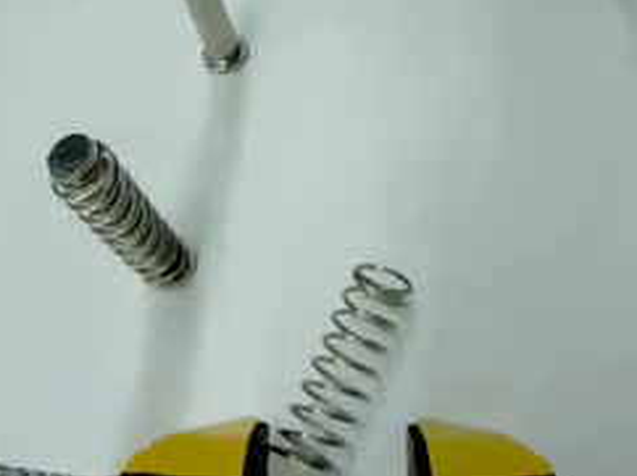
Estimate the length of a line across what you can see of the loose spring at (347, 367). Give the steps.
Real size: about 1.7 cm
Opposite edges: (318, 353), (378, 382)
Apparent size = sqrt((378 - 318)^2 + (382 - 353)^2) = 67 px
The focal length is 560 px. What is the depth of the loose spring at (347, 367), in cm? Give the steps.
Distance from the camera = focal length * real size / apparent size = 560 * 1.7 / 67 = 14.2 cm
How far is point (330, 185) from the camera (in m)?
0.164
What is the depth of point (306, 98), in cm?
18.1
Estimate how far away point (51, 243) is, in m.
0.166
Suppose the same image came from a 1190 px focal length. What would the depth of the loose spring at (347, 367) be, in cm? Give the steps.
Distance from the camera = focal length * real size / apparent size = 1190 * 1.7 / 67 = 30.2 cm
